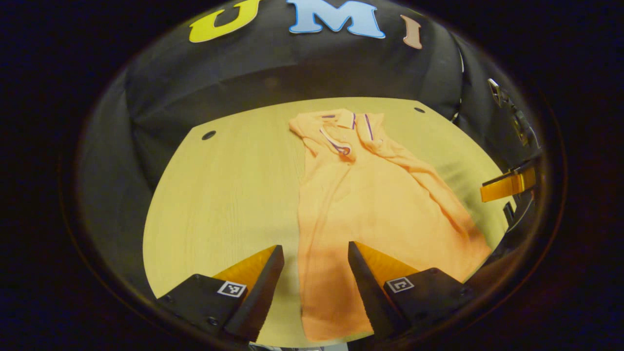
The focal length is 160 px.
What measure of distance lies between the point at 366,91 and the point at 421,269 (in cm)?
76.4

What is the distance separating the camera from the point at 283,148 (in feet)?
1.213

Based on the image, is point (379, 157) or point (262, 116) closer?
point (379, 157)

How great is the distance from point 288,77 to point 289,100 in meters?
0.120

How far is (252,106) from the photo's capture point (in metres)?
0.553

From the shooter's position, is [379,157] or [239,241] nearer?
[239,241]

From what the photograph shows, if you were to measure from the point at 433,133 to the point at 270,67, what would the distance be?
65.8cm

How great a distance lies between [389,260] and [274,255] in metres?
0.098

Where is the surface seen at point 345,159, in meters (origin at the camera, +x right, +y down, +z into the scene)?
(0.069, -0.045, 0.317)

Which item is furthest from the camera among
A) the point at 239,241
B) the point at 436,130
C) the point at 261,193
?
the point at 436,130

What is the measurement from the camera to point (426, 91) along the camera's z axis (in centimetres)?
58.6

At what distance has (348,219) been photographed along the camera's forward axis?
0.229m

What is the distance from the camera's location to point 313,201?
0.252 meters

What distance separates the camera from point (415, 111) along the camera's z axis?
52.9 cm

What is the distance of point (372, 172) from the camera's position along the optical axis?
0.292 metres

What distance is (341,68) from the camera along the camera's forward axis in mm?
481

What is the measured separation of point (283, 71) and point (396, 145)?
1.659ft

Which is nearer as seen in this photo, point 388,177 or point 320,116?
point 388,177

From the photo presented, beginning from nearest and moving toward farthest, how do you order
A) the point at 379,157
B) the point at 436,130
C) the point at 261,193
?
the point at 261,193, the point at 379,157, the point at 436,130

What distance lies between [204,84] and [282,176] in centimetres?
57.1

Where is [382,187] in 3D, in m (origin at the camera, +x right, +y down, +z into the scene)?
(0.128, 0.018, 0.266)

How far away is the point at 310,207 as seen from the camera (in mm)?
245

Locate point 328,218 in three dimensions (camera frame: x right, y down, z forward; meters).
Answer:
(0.025, 0.070, 0.232)
